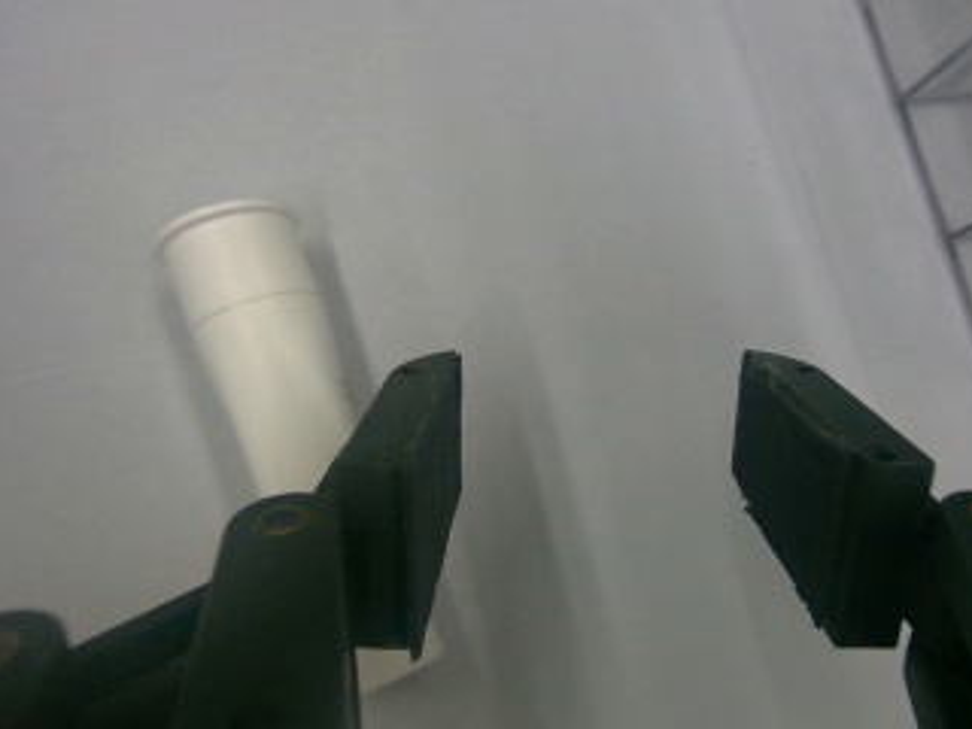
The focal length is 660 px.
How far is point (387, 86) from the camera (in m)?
0.158
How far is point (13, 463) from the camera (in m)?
0.127
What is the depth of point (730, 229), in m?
0.168
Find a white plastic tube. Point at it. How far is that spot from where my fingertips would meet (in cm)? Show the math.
Where the fingertips would meet: pixel (591, 401), depth ≈ 11.2 cm
White plastic tube: pixel (235, 256), depth ≈ 12.0 cm
Forward = object depth − fingertip depth = 12.0 − 11.2 = 0.8 cm
Right of the fingertips ≈ -6.4 cm
Down from the fingertips ≈ -2.6 cm
Total distance = √(forward² + right² + down²) = √(0.8² + (-6.4)² + (-2.6)²) = 7.0 cm
